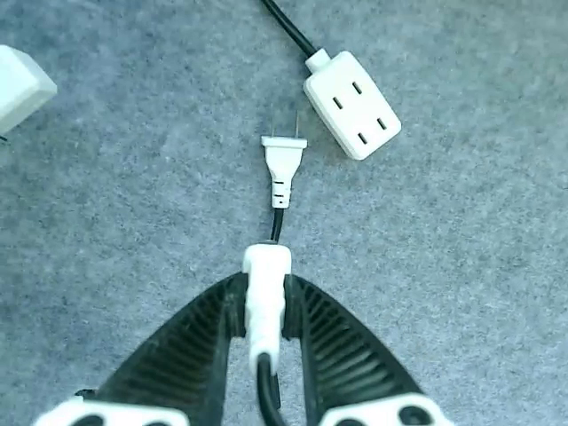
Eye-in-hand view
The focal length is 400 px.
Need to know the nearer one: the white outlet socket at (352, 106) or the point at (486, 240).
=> the white outlet socket at (352, 106)
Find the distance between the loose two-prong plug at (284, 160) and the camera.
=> 21.4 cm
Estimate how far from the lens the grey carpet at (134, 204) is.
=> 22.0 cm
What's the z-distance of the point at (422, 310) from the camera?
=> 25.8 cm
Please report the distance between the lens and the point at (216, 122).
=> 21.5 cm
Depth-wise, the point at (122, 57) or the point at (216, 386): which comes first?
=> the point at (216, 386)
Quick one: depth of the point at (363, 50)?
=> 21.5 cm
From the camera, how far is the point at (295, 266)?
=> 24.0 cm
